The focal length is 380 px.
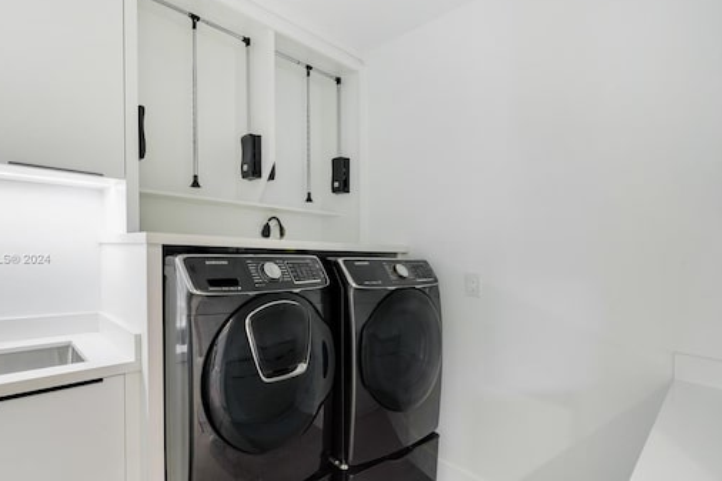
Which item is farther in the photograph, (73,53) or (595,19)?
(595,19)

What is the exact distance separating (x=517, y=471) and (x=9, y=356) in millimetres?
2303

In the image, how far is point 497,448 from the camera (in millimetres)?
1944

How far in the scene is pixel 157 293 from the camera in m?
1.27

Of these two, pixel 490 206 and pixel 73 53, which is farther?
pixel 490 206

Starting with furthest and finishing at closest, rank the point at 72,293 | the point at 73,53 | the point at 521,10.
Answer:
the point at 521,10, the point at 72,293, the point at 73,53

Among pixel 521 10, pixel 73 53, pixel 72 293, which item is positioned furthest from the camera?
pixel 521 10

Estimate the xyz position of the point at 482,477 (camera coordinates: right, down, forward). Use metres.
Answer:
(0.61, 1.22, 1.98)

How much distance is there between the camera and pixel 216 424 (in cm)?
120

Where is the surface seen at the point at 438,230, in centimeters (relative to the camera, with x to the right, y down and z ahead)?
(43, -5, 225)

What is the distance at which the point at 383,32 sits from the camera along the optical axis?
2.47m

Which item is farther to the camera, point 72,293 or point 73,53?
point 72,293

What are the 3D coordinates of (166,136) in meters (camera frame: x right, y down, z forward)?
(-1.06, -0.56, 2.00)

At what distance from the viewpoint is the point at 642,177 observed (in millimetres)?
1633

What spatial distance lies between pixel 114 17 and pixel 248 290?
4.20ft

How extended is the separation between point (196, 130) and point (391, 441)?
1928mm

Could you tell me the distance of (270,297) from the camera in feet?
4.52

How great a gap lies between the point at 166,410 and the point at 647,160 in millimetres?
2036

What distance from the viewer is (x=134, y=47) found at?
159 centimetres

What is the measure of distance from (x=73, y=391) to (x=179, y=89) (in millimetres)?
1607

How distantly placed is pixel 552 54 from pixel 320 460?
81.9 inches

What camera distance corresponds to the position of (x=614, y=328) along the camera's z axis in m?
1.66

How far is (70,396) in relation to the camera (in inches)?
44.7
